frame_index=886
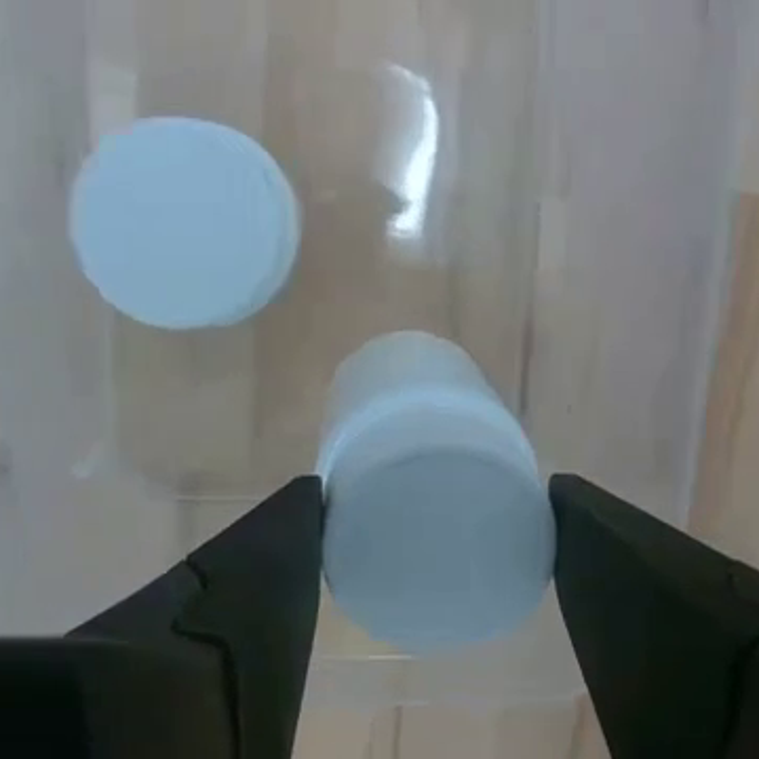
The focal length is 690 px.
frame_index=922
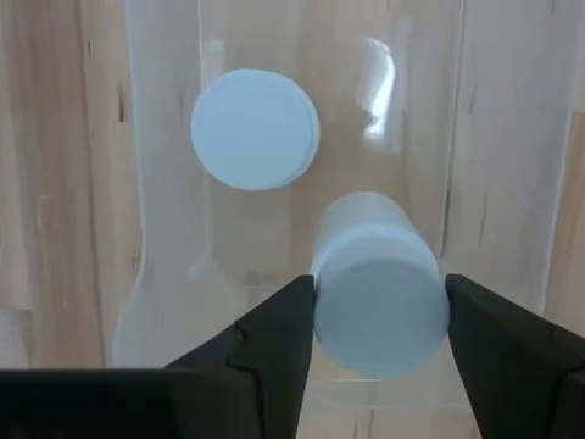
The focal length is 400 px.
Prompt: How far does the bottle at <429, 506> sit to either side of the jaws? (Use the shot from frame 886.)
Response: Left 0.002 meters

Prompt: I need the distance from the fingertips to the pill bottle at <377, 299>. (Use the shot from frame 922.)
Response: Around 0.007 meters

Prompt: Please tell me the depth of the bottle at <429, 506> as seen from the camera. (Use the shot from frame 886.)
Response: Around 0.102 meters

